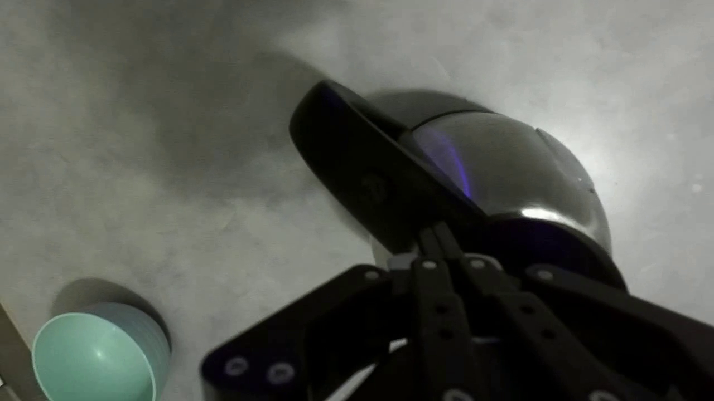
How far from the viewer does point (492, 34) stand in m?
0.36

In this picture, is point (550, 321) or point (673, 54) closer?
point (550, 321)

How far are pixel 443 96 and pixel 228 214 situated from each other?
25.1cm

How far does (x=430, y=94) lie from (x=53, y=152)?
412mm

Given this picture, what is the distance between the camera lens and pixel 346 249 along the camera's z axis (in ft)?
1.41

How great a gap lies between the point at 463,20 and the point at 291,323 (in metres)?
0.34

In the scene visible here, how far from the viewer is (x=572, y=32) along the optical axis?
348 mm

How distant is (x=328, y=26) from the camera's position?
37.5 centimetres

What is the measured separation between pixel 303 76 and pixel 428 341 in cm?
34.6

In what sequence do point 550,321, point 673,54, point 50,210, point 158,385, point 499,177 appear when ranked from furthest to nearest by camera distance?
point 50,210 > point 158,385 > point 673,54 > point 499,177 > point 550,321

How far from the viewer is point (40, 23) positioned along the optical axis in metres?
0.42

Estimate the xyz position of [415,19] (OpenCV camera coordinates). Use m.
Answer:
(0.050, -0.163, 0.363)

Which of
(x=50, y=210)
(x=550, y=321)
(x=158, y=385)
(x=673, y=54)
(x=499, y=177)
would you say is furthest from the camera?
(x=50, y=210)

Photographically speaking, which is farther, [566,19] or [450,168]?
[566,19]

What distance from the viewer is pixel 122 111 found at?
42.8 centimetres

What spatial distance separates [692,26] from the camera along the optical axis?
1.097ft

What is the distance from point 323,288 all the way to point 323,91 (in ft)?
0.41

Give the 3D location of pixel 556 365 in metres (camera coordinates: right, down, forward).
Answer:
(0.037, 0.031, 0.077)

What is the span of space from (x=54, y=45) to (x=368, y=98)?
12.98 inches

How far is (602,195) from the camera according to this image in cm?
38.1

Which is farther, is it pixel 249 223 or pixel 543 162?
pixel 249 223

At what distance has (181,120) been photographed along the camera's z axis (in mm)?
420

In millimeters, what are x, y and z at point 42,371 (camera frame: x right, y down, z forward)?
(-352, 188, 457)
